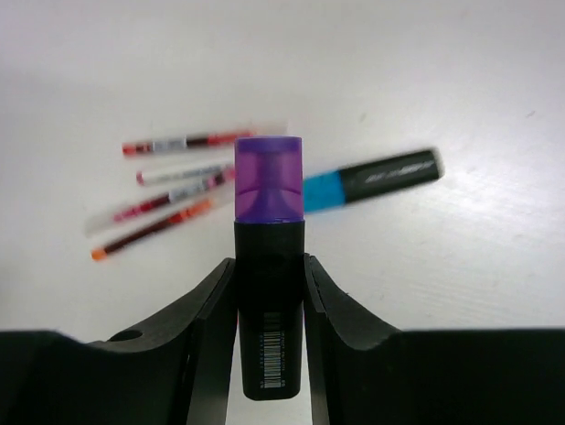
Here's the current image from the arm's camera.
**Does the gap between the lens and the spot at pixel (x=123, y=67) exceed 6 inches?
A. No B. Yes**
B

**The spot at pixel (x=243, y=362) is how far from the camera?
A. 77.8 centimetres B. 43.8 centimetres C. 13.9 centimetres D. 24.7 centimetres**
C

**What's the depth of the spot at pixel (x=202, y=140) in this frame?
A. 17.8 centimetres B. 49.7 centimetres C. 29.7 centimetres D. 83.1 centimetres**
C

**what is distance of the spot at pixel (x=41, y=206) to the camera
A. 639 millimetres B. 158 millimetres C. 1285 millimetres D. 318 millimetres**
D

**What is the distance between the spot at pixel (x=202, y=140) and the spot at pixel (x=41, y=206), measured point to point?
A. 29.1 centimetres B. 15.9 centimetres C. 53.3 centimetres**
B

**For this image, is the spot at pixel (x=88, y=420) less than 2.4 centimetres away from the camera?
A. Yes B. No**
B

